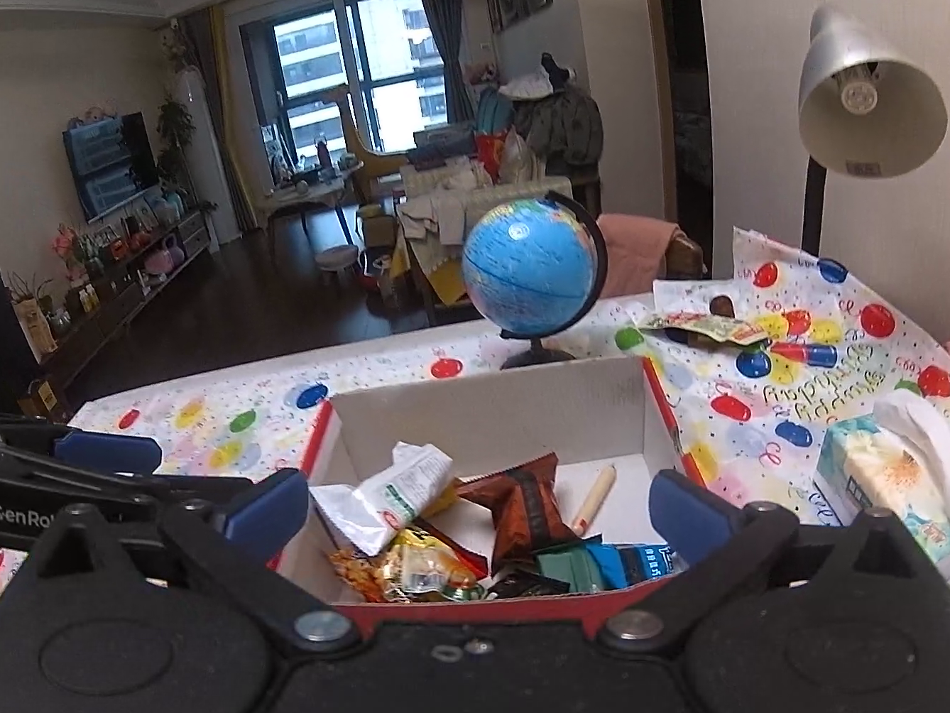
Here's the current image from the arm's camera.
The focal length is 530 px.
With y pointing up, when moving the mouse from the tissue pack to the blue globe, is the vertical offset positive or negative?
positive

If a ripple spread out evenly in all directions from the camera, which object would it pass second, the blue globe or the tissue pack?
the blue globe

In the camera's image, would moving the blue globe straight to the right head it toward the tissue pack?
yes

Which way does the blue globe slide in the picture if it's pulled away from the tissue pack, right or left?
left

